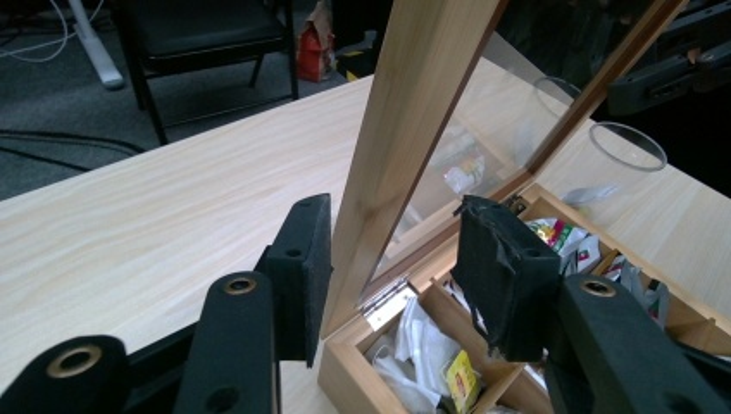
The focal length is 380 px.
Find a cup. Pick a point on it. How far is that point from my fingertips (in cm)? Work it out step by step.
Where the fingertips would meet: pixel (397, 231), depth ≈ 11.4 cm
Cup: pixel (623, 157), depth ≈ 36.0 cm
Forward = object depth - fingertip depth = 36.0 - 11.4 = 24.6 cm
Right of the fingertips ≈ 24.0 cm
Down from the fingertips ≈ -5.5 cm
Distance = sqrt(forward^2 + right^2 + down^2) = sqrt(24.6^2 + 24.0^2 + (-5.5)^2) = 34.8 cm
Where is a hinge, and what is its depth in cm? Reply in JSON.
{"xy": [385, 306], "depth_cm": 22.6}
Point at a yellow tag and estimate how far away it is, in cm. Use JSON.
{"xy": [461, 375], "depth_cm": 21.8}
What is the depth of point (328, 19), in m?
1.48
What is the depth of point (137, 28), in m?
0.93
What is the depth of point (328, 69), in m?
1.62
